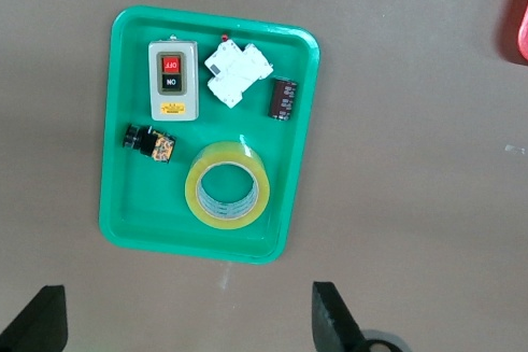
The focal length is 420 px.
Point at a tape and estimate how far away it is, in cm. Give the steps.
Position in the image: (225, 215)
Edge pixels: (227, 141), (227, 228)
Apparent size = 228 − 141 = 87 px
Real size ≈ 11.8 cm
Depth = focal length × real size ÷ apparent size = 420 × 11.8 ÷ 87 = 57.0 cm
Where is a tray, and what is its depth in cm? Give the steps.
Position in the image: (145, 214)
Edge pixels: (187, 254), (219, 16)
Apparent size = √((219 − 187)² + (254 − 16)²) = 240 px
Real size ≈ 33.1 cm
Depth = focal length × real size ÷ apparent size = 420 × 33.1 ÷ 240 = 57.9 cm
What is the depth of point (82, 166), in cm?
59.5
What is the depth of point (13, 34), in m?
0.551
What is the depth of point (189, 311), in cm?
65.2
